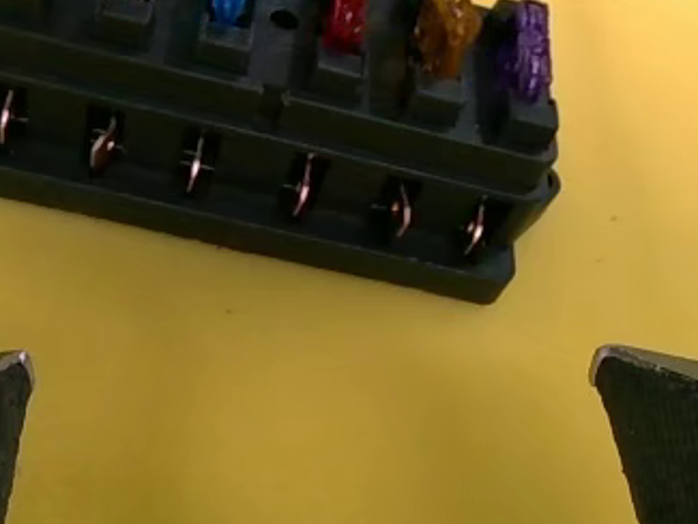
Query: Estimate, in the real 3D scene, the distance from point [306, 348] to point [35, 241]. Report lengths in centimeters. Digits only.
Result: 4.5
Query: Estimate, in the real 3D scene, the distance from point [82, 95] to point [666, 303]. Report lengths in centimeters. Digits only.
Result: 10.7
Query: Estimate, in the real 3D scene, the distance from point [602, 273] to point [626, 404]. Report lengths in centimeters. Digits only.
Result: 6.2
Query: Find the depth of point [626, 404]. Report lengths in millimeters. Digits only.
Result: 99
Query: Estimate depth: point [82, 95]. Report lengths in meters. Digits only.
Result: 0.120
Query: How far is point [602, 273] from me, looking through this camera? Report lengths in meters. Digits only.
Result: 0.158
